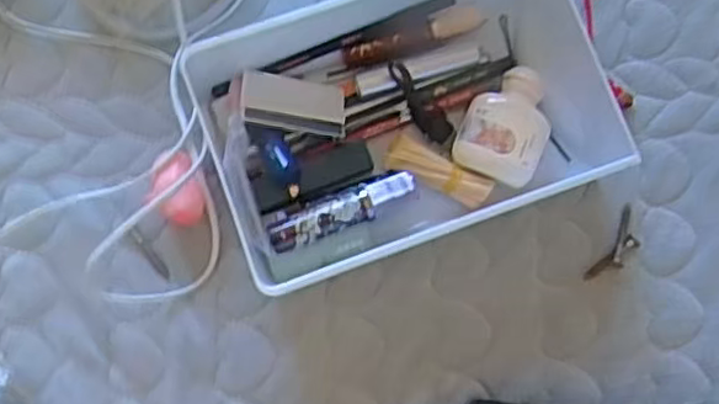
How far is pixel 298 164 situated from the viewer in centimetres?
45.8

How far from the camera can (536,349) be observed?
1.532ft

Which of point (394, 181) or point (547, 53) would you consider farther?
point (547, 53)

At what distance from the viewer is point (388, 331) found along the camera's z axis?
0.462 metres

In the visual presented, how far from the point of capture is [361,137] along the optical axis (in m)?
0.464

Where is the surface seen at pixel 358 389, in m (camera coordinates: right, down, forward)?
(0.000, 0.111, 0.454)

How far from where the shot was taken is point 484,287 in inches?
18.50

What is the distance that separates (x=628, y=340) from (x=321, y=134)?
22.5cm

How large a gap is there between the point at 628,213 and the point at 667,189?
0.031 metres

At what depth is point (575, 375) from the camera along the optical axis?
46.7cm

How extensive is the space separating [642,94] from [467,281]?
167mm

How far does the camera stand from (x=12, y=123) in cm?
46.7

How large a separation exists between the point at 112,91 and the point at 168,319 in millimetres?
146

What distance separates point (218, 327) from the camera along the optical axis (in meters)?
0.457

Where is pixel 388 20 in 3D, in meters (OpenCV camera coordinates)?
(0.018, -0.110, 0.464)

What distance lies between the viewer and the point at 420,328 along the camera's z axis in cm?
46.2

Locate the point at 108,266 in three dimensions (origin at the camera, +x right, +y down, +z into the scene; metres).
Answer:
(-0.150, 0.039, 0.458)

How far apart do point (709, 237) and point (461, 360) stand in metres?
0.175

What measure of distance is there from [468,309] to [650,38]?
21.4cm
